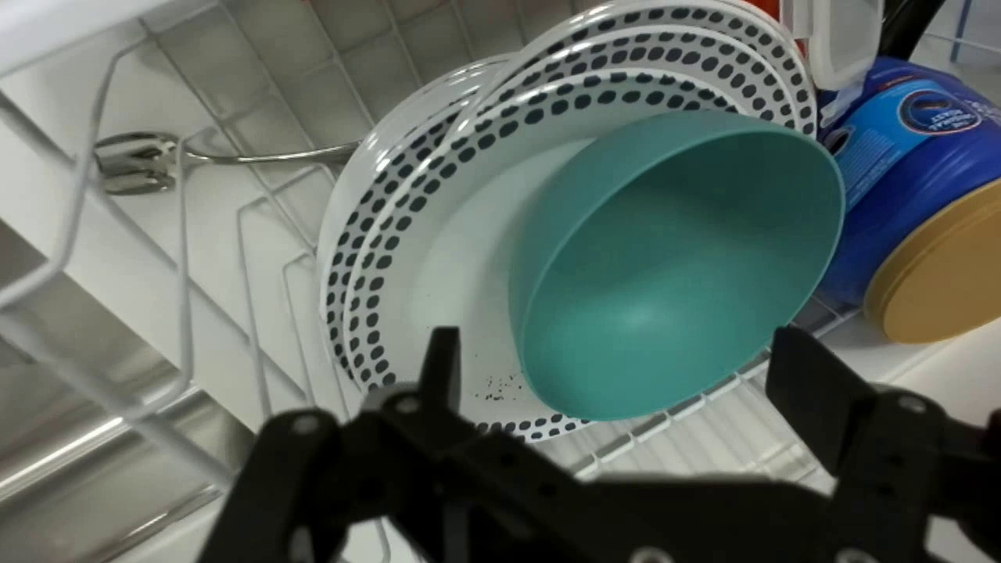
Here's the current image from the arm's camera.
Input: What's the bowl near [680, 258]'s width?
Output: 16.4 centimetres
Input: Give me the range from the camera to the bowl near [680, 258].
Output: 33.2 centimetres
